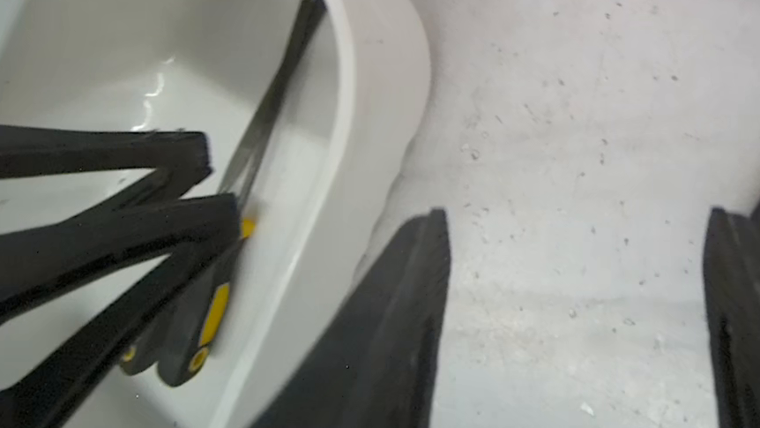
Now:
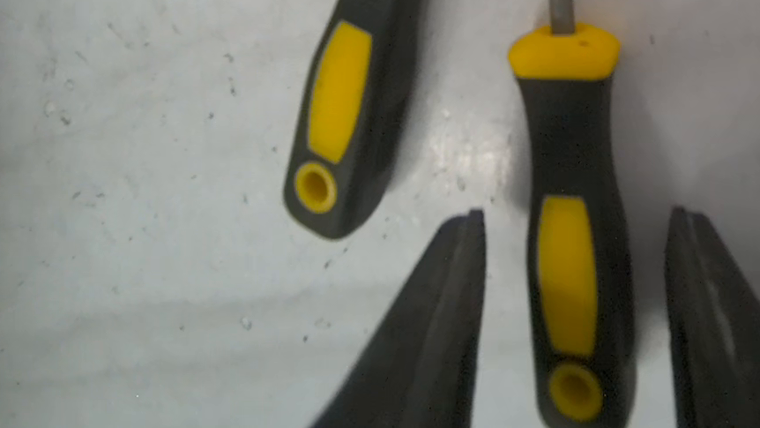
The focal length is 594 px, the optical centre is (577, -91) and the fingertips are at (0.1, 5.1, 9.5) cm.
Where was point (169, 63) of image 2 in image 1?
[561, 137]
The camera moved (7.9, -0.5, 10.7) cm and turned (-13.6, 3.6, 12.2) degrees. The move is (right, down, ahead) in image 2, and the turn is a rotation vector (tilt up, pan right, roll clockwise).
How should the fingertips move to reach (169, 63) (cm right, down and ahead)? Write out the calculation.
Match in image 1: (561, 137)
Lens distortion: small
Corrected for the turn = (561, 137) rotated by (13.6, -3.6, -12.2) degrees = (557, -11)
Parallax in x = 557 - 169 = 388 px
Pixels from centre = 557 - 577 = -20 px
Depth = (focal length * move right - pixels from centre * move ahead) / parallax = (594 * 7.9 - (-20) * 10.7) / 388 = (4692.6 - (-214)) / 388 = 4906.6 / 388 = 12.6 cm
Right of the camera ≈ -8.7 cm
Down from the camera ≈ 3.1 cm
From the fingertips = (right, down, depth) - fingertips = (-8.7, 3.1, 12.6) - (0.1, 5.1, 9.5) = (-8.8, -2.0, 3.1) cm
Between the fingers? no
